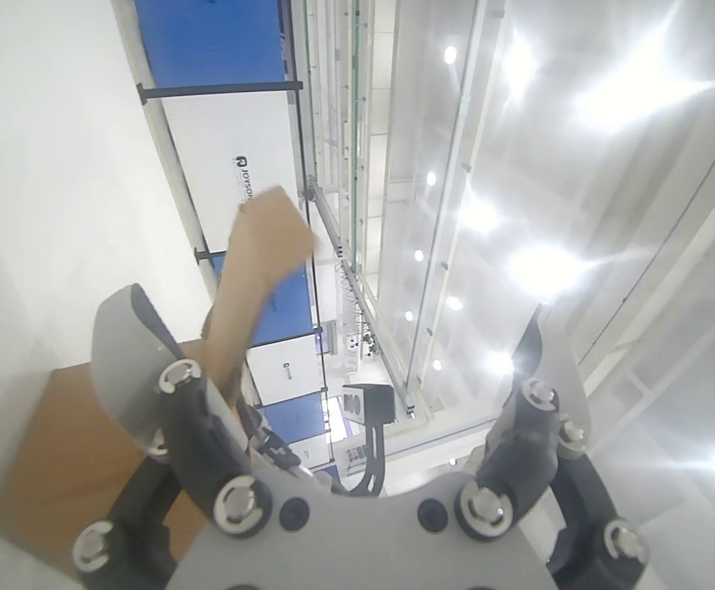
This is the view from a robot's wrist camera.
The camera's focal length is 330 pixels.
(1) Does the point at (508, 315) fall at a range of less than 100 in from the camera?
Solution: no
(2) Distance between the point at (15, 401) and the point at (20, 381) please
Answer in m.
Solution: 0.010 m
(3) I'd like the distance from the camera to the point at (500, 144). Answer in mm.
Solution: 4229 mm
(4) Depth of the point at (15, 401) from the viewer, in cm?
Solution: 14.3 cm
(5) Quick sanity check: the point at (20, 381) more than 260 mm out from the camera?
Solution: no
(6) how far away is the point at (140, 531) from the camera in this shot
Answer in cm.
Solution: 7.0 cm
